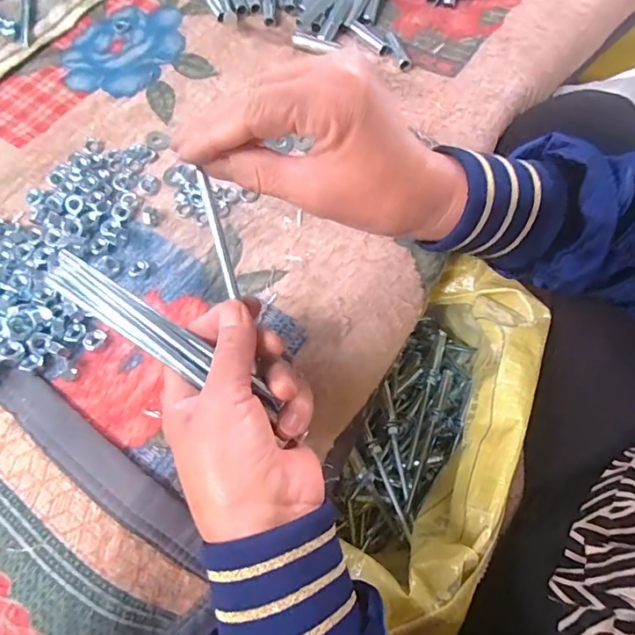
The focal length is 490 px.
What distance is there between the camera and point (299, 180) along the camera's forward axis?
23.6 cm

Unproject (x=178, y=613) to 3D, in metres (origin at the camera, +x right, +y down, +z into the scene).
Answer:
(-0.081, 0.174, 0.283)

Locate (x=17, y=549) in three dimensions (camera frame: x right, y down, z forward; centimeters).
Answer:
(-15.8, 12.3, 25.8)

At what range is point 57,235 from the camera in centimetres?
35.2

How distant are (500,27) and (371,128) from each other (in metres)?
0.32

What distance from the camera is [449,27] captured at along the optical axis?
0.45 m

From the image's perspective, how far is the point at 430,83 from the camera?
422 millimetres

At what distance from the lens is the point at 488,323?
0.39m

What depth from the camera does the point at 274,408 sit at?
256mm

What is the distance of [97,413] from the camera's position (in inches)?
11.79

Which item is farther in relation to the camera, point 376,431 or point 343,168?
point 376,431

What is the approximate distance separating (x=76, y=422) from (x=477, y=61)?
419mm

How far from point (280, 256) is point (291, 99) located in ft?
0.48

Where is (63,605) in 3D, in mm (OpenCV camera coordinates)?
(-129, 147, 246)

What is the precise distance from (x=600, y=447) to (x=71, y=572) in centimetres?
38.9

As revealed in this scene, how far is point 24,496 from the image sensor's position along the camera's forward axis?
0.27 metres

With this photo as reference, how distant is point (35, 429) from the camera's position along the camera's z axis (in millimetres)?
293

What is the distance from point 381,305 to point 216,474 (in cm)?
18.4

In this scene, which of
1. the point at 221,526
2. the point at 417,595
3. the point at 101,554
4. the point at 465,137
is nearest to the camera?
the point at 221,526

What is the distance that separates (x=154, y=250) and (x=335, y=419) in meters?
0.18

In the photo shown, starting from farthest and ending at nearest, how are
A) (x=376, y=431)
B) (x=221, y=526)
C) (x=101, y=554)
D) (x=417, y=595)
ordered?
(x=376, y=431)
(x=417, y=595)
(x=101, y=554)
(x=221, y=526)

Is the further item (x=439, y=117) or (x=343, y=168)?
(x=439, y=117)

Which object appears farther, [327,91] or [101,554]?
[101,554]
